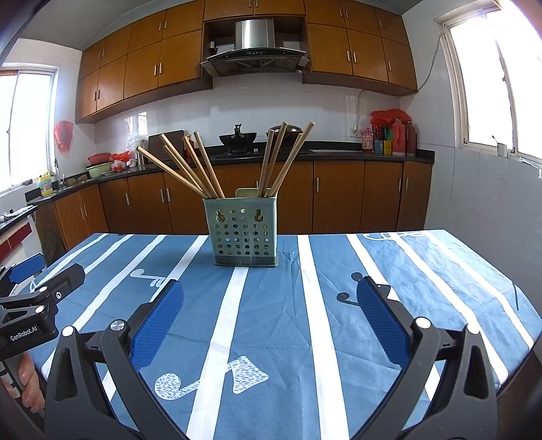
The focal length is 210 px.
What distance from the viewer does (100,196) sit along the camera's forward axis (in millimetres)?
1482

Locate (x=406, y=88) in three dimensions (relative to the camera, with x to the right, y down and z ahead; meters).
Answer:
(1.302, -1.263, 1.386)

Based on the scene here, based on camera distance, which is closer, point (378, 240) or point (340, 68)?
point (378, 240)

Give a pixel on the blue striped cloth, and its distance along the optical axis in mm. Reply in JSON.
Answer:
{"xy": [271, 322], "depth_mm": 273}

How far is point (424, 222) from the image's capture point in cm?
163.4

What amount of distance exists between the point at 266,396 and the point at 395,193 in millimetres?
1781

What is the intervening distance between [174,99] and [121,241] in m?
1.885

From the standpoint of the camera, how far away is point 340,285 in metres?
0.345

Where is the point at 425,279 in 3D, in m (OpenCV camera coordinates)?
(0.308, 0.118, 0.321)

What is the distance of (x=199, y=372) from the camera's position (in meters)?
0.188

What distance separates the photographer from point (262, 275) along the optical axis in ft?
1.267

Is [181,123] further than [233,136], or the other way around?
[181,123]

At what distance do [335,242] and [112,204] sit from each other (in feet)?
6.304

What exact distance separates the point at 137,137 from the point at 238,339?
2347 millimetres

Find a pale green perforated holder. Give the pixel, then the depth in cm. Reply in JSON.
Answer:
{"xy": [246, 237], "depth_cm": 39.0}

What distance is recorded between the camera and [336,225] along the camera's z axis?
1640mm

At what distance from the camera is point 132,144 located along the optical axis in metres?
1.796

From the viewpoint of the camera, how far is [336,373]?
18.5 cm

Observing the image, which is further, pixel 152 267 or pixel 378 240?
pixel 378 240
